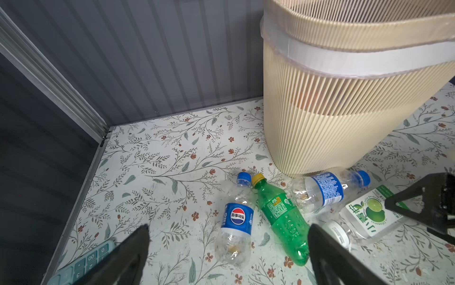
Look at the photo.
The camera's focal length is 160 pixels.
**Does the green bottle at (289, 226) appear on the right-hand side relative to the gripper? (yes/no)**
yes

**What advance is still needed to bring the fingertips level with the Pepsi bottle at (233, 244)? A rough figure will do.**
Close to 11 cm.

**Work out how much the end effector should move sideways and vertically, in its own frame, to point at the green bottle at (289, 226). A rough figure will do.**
Move 11 cm right and 15 cm down.

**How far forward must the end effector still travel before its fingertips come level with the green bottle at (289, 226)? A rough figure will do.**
12 cm.

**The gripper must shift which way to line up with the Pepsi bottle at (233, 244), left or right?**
Right, as far as I can tell.

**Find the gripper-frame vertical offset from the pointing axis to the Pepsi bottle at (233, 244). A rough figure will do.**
Move the gripper 18 cm down.

